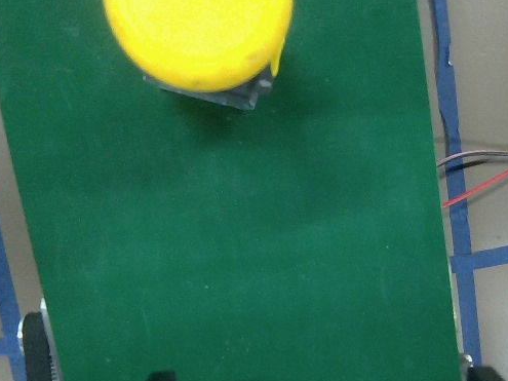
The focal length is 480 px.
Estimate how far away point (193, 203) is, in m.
0.172
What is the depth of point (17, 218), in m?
0.237
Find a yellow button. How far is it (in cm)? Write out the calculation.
Pixel: (202, 25)
Opposite edges: (111, 26), (287, 26)
Size in pixels = 287 − 111 = 176 px
Real size ≈ 4.2 cm
Distance from the camera = focal length × real size ÷ size in pixels = 480 × 4.2 ÷ 176 = 11.5 cm
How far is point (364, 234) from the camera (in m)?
0.180
